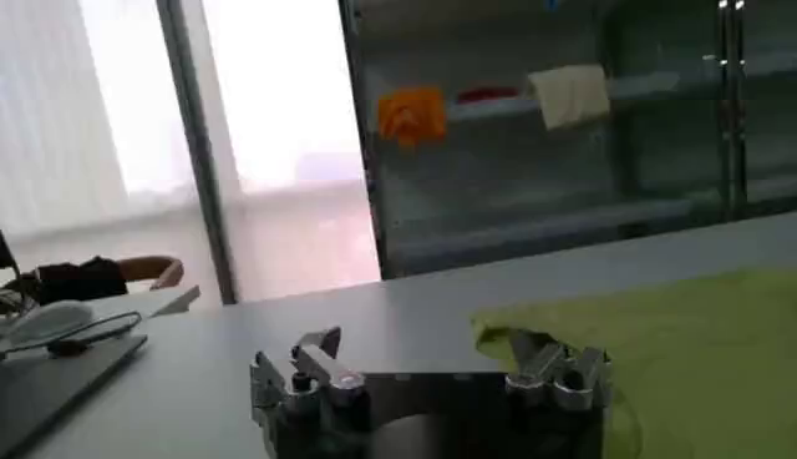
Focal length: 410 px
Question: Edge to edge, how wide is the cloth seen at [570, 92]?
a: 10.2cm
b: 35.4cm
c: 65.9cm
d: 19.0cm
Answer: d

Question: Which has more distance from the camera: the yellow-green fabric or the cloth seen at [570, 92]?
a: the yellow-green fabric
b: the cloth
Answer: b

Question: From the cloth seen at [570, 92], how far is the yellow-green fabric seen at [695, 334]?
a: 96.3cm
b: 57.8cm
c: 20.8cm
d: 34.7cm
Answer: a

